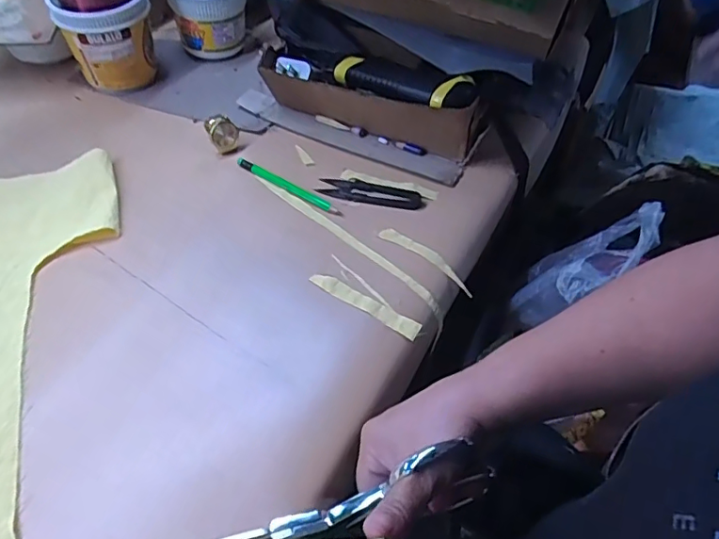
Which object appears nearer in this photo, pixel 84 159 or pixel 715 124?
pixel 84 159

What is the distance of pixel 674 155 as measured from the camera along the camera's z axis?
82.0 centimetres

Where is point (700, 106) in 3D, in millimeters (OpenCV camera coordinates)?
(548, -261, 858)

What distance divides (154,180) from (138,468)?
266 millimetres

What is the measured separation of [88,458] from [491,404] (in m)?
0.261

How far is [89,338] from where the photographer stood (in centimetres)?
39.6

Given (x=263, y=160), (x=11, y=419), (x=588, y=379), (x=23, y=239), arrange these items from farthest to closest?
(x=263, y=160), (x=23, y=239), (x=11, y=419), (x=588, y=379)

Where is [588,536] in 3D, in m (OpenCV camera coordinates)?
(0.089, 0.104, 0.207)

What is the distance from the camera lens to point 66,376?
1.243ft

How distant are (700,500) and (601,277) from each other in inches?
12.22

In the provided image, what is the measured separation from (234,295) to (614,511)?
307 millimetres

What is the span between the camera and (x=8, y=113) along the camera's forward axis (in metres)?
0.568

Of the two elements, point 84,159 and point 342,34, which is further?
point 342,34

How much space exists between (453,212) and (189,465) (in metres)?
0.298

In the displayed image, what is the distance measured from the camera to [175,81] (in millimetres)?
605

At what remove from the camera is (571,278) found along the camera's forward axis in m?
0.458

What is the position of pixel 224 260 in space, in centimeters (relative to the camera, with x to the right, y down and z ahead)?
(-11.3, -0.7, 44.6)

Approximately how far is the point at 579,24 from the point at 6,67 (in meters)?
0.692

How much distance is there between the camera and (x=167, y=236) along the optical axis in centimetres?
46.0

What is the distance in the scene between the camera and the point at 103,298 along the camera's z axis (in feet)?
1.371

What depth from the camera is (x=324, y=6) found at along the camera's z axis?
531mm

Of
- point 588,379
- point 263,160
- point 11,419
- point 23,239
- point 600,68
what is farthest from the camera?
point 600,68
